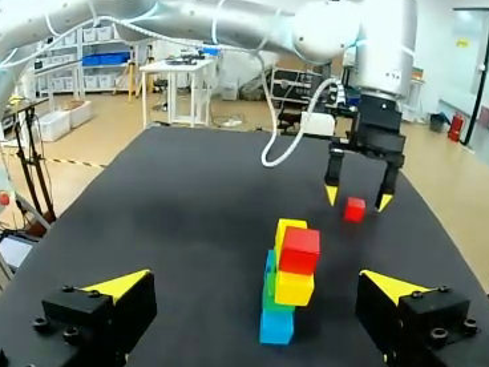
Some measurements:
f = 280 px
A gripper closing on the red cube at column 300, row 246 needs an opening of about 3.0 centimetres.
The z-distance from the camera to the yellow cube at column 294, row 289 is 22.6 centimetres.
The red cube at column 300, row 246 sits 22.1 centimetres from the camera.
